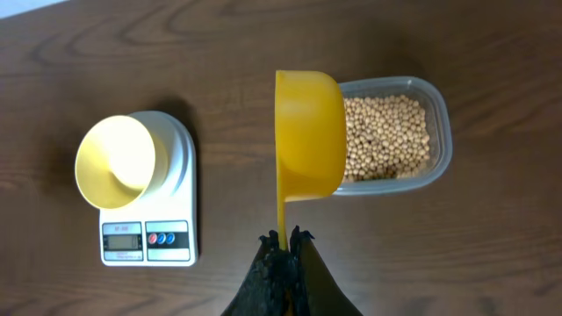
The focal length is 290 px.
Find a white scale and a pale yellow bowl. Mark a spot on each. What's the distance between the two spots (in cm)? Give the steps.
White scale: pixel (147, 229), depth: about 39.7 cm
Pale yellow bowl: pixel (121, 157), depth: about 40.0 cm
Gap across the image: about 10.8 cm
Depth gap = 40.0 - 39.7 = 0.3 cm
Distance = sqrt(gap across the image^2 + depth gap^2) = sqrt(10.8^2 + 0.3^2) = 10.8 cm
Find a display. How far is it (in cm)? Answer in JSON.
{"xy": [119, 241], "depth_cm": 40.6}
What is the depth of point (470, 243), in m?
0.32
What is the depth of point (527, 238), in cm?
31.0
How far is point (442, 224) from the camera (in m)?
0.33
